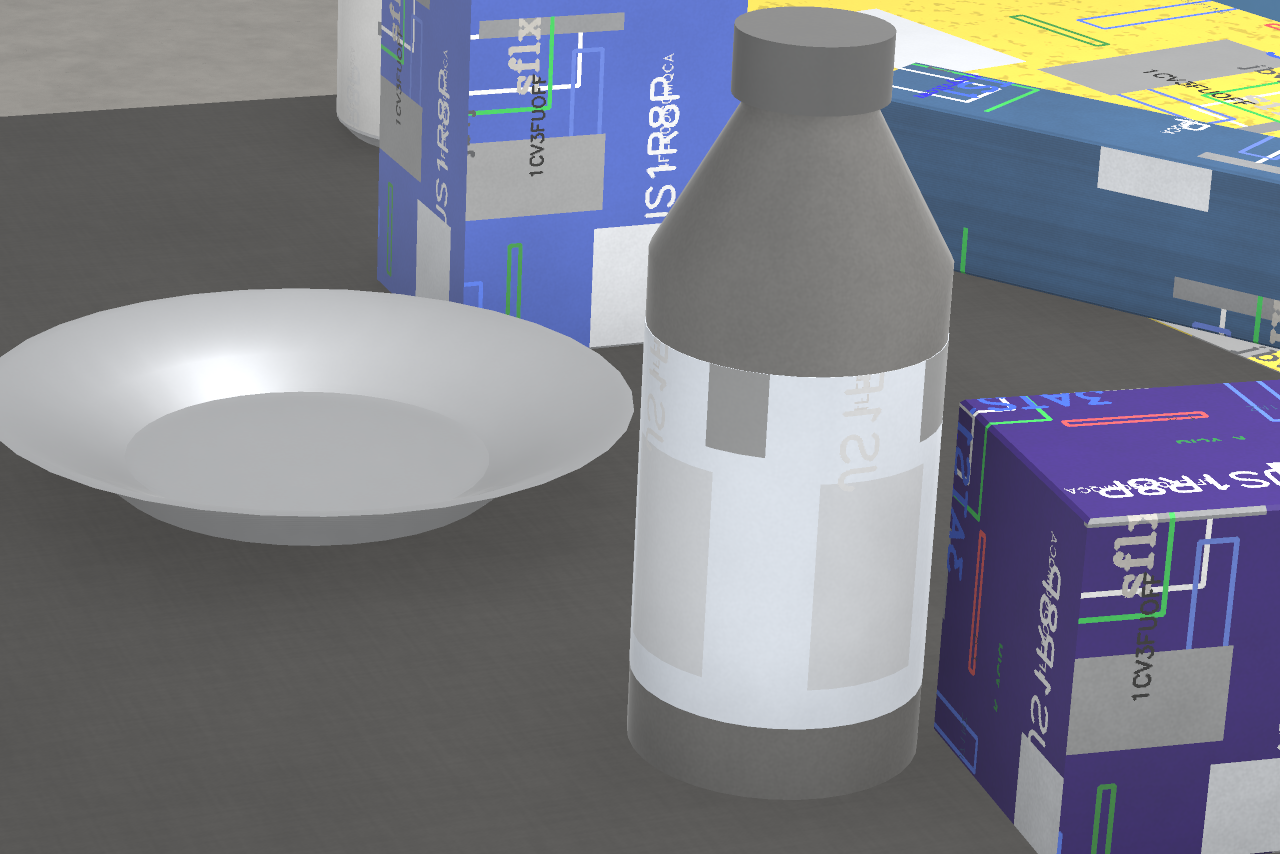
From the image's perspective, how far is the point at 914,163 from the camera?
991 mm

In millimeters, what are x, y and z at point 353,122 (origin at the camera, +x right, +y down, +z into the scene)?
(-87, -93, 1086)

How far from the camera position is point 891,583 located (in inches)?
26.67

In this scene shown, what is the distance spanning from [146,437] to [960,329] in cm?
23.1

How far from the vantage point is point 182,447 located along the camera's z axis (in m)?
0.83

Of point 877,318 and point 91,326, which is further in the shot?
point 91,326

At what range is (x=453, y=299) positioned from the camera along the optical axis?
2.982 feet

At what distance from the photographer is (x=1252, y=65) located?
1.22m

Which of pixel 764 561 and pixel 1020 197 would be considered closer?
pixel 764 561

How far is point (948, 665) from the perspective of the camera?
0.71 meters

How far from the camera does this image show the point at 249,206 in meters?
1.02

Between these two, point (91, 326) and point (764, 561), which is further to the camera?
point (91, 326)

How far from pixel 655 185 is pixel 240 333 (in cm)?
11.4

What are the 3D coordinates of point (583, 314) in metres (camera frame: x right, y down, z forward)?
(-0.014, -0.029, 0.917)

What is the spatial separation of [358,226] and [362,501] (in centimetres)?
21.7

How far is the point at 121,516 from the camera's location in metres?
0.80

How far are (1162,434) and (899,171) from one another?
72 millimetres
